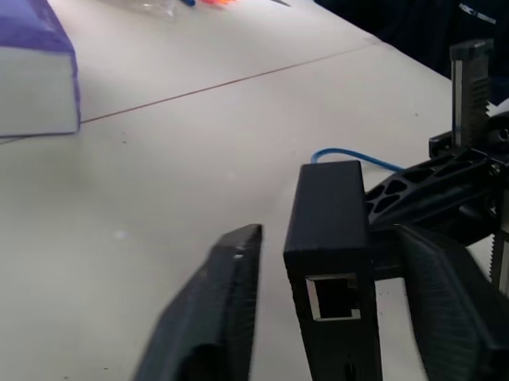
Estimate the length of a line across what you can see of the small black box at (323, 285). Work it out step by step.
Physical span ≈ 2.1 cm
Edges: (292, 289), (373, 281)
Apparent span = sqrt((373 - 292)^2 + (289 - 281)^2) = 81 px
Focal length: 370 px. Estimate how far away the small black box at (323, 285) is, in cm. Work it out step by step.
Depth = focal length * physical span / apparent span = 370 * 2.1 / 81 = 9.6 cm
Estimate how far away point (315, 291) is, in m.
0.094
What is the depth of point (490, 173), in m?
0.139
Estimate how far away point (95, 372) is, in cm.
15.2
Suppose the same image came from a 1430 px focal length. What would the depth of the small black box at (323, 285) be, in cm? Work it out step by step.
Depth = focal length * physical span / apparent span = 1430 * 2.1 / 81 = 37.1 cm
